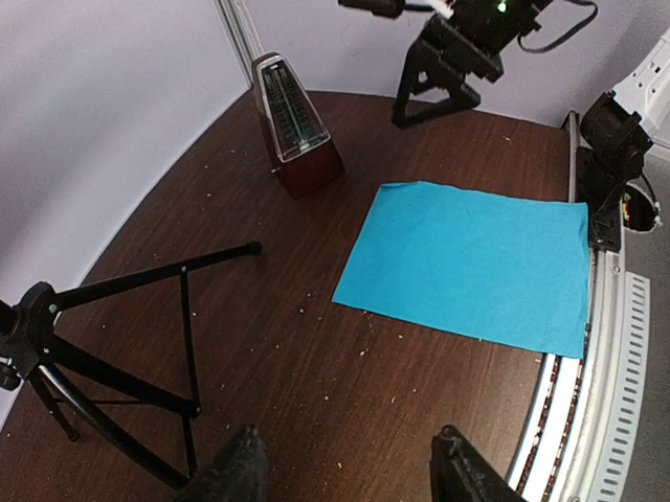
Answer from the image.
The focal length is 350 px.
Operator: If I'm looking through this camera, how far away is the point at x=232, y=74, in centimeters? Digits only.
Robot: 74.1
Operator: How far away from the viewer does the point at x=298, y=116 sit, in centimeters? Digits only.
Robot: 44.7
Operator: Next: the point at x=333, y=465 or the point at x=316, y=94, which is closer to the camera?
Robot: point at x=333, y=465
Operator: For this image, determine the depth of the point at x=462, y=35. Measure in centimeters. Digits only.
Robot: 22.0
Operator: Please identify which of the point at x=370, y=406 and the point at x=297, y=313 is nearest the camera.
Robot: point at x=370, y=406
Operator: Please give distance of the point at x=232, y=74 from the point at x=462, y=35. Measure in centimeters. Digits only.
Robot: 69.1
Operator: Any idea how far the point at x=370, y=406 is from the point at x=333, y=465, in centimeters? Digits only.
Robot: 7.2
